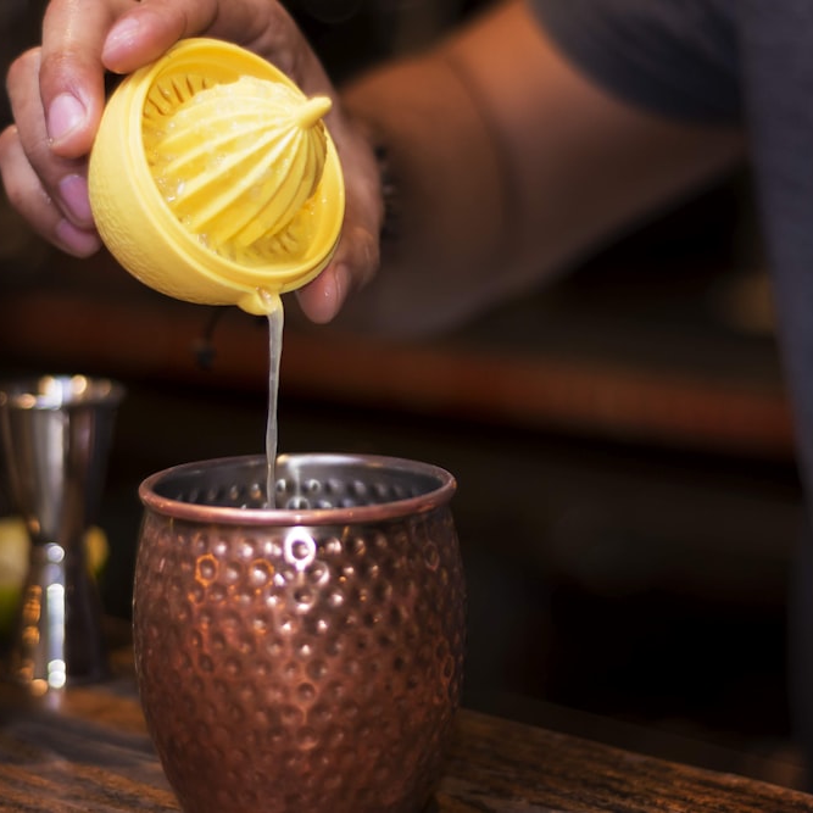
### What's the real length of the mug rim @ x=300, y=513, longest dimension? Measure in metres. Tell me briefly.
The length of the mug rim @ x=300, y=513 is about 0.082 metres.

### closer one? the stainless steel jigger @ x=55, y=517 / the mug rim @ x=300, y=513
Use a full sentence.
From the camera's viewpoint, the closer of the stainless steel jigger @ x=55, y=517 and the mug rim @ x=300, y=513 is the mug rim.

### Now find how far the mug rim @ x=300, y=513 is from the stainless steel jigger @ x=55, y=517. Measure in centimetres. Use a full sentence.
Taking depth into account, the stainless steel jigger @ x=55, y=517 and the mug rim @ x=300, y=513 are 20.6 centimetres apart.

